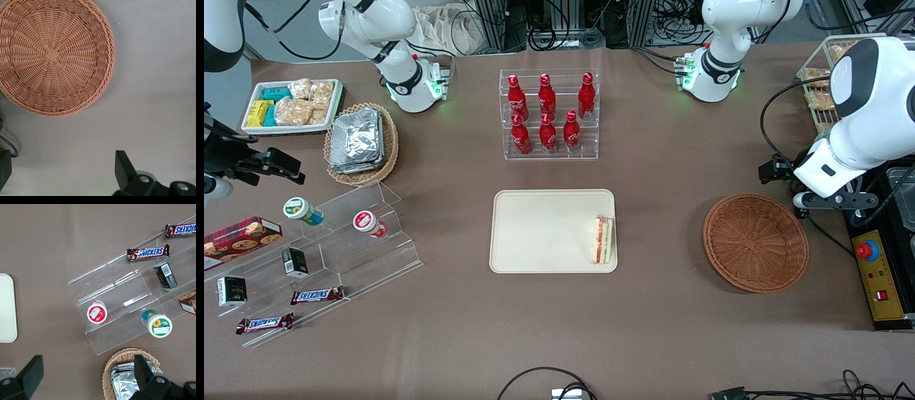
### Along the approach axis only, how far from the fingertips to the basket seen at (x=51, y=50)?
(A) 18.3 inches
(B) 11.5 inches
(B)

### Tell me how to nudge the arm so it's aiming right at the basket seen at (x=51, y=50).
(A) 1.9 inches to the right, 4.6 inches down
(B) 1.9 inches to the right, 4.6 inches up
(C) 1.9 inches to the left, 4.6 inches down
(D) 1.9 inches to the left, 4.6 inches up
(D)

